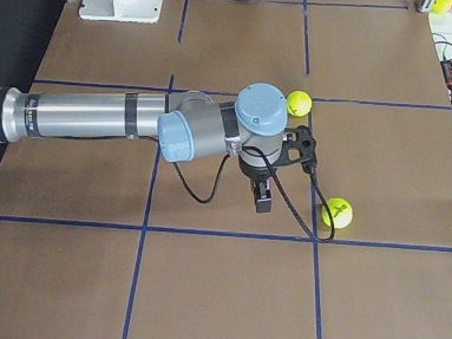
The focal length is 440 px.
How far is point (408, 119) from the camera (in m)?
1.194
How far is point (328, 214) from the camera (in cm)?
100.0
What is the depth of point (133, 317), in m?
0.913
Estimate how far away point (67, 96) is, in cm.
74.8
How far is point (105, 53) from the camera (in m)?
1.334
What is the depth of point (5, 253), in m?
0.987
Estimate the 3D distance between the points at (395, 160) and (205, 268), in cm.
55.3
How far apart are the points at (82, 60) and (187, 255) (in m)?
0.677
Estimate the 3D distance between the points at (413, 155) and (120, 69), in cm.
85.2
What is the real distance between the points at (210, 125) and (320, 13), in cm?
93.2
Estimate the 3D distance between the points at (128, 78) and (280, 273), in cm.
68.2
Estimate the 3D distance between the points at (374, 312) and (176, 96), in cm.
62.2
